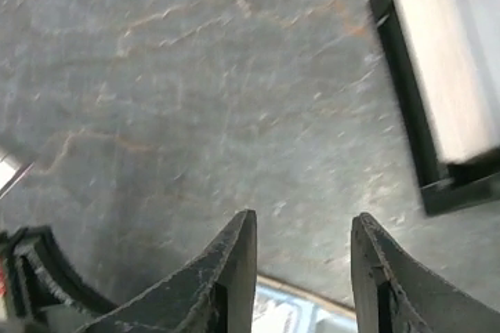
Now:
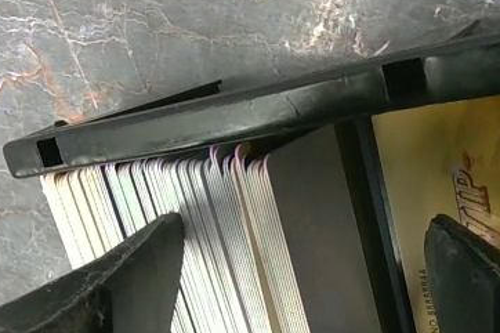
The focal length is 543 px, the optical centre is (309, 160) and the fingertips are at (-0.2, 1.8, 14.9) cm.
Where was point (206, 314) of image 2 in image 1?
out of view
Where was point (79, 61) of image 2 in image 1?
out of view
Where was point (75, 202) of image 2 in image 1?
[424, 3]
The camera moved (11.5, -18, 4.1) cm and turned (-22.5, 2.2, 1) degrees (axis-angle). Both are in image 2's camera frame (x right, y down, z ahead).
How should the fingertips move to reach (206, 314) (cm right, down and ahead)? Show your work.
In image 1: out of view, so can't triangulate
Depth ≈ 15.9 cm
Right of the camera = (x − centre x) × depth / focal length = (206 − 309) × 15.9 / 543 = -3.0 cm
Down from the camera = (y − centre y) × depth / focal length = (314 − 160) × 15.9 / 543 = 4.5 cm
From the fingertips = (right, down, depth) − fingertips = (-3.0, 4.5, 15.9) − (-0.2, 1.8, 14.9) = (-2.8, 2.7, 1.0) cm
If I closed now, would that point be between the fingertips? no
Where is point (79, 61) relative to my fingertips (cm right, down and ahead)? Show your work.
In image 1: out of view, so can't triangulate
Depth ≈ 22.1 cm
Right of the camera ≈ -9.5 cm
Down from the camera ≈ -4.1 cm
From the fingertips = (right, down, depth) − fingertips = (-9.5, -4.1, 22.1) − (-0.2, 1.8, 14.9) = (-9.3, -5.9, 7.2) cm
If I closed now, would that point be between the fingertips? no
